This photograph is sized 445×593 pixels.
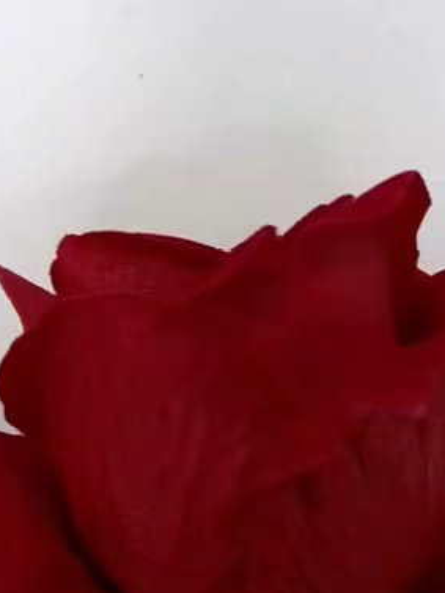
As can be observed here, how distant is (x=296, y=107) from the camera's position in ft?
0.467

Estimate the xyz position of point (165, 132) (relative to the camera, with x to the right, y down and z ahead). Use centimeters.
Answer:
(-1.2, -3.6, 14.0)

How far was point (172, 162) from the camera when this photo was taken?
0.138 m

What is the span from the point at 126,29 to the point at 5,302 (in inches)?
2.69

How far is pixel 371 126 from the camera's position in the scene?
0.142 m

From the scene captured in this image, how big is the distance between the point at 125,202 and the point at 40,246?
20mm

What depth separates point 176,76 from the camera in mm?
143

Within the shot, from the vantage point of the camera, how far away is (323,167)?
139 millimetres

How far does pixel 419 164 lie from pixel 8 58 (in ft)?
0.310

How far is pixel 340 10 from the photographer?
5.87 inches

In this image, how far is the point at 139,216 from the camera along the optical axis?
13.5 cm

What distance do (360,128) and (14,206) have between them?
0.255ft

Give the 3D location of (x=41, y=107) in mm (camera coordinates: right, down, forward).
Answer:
(-40, -41, 140)

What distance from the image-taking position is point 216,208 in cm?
13.6
